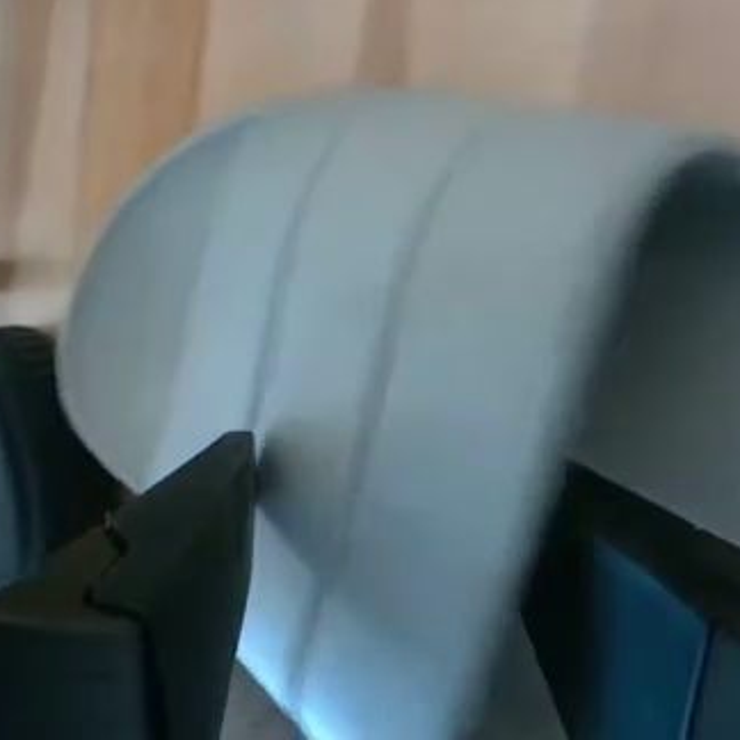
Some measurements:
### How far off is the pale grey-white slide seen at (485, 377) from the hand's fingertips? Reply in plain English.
Distance is 2.9 centimeters.

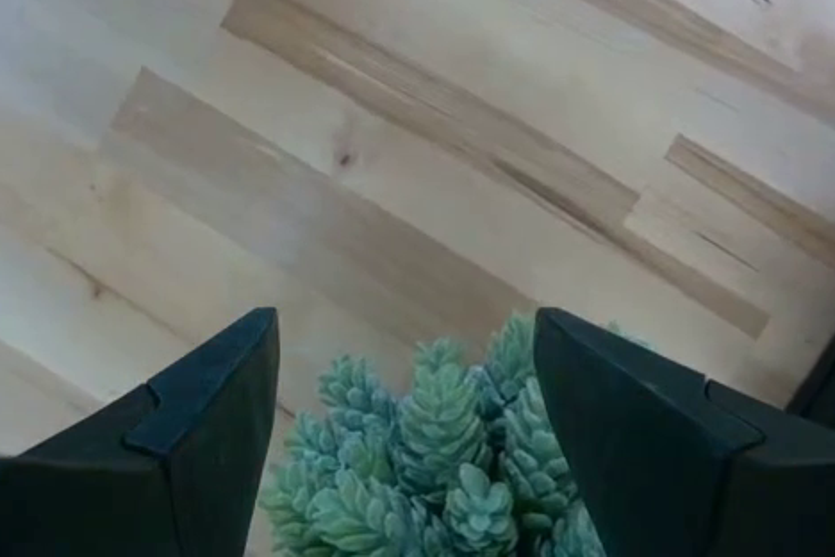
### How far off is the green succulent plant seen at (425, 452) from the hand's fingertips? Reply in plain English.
Distance is 4.3 centimeters.

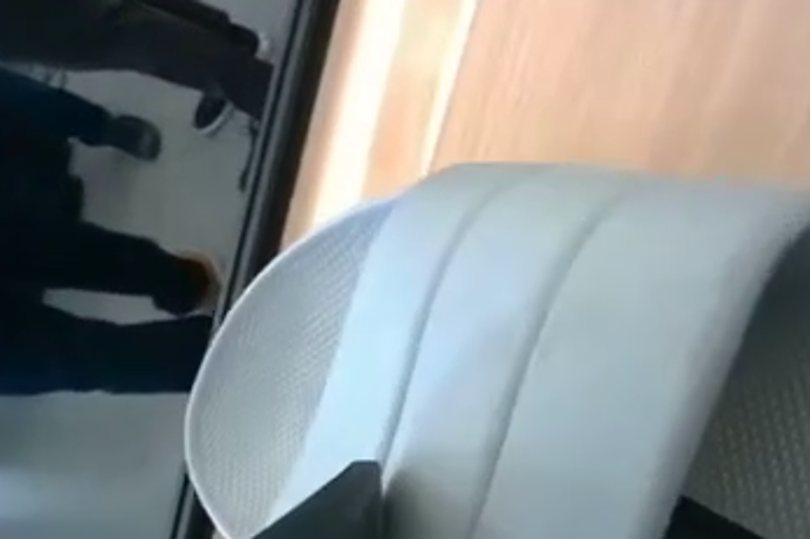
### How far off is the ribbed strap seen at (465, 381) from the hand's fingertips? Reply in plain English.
Distance is 2.2 centimeters.

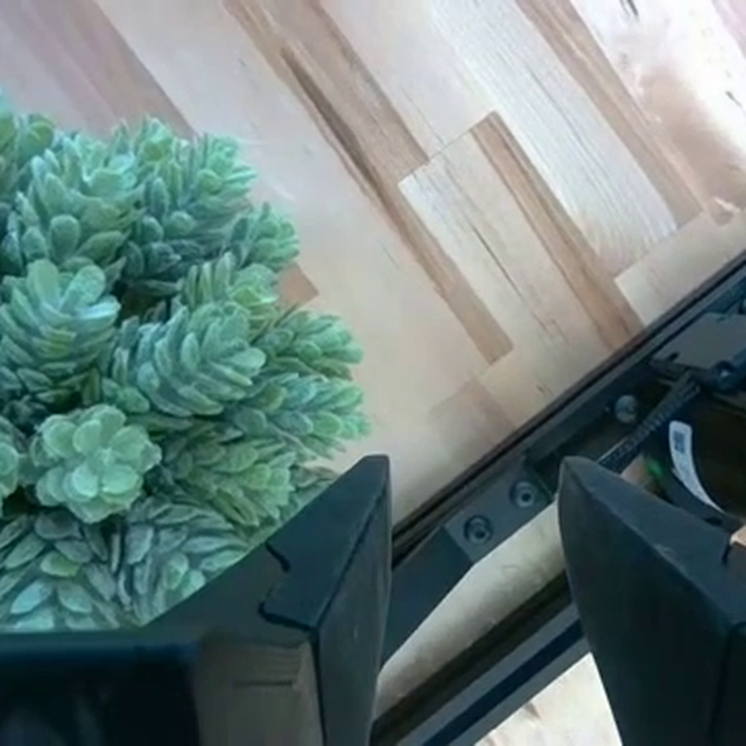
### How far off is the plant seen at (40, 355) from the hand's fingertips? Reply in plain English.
Distance is 7.8 centimeters.

